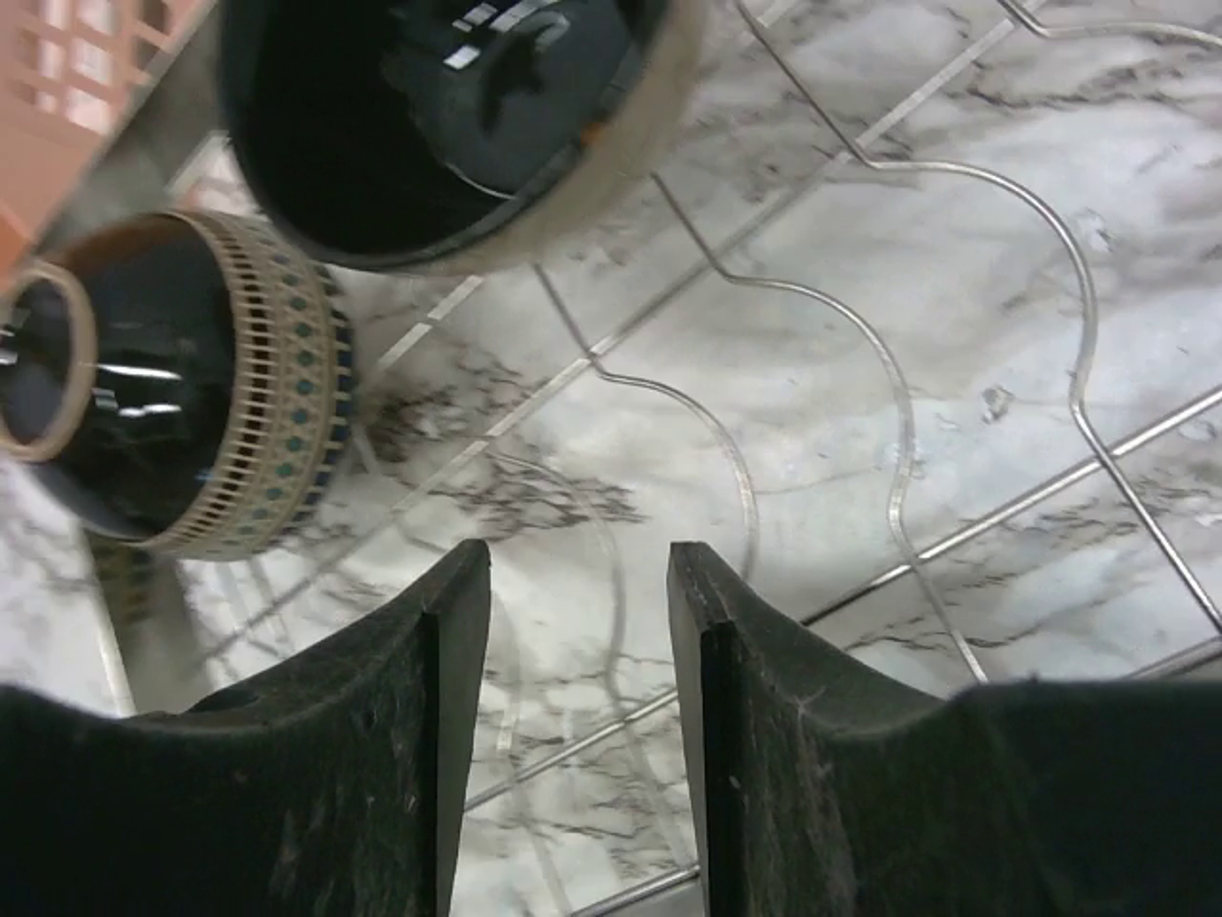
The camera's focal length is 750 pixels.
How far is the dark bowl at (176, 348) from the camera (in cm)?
21.3
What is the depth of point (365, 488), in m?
0.288
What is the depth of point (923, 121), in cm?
19.9
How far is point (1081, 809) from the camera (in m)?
0.031
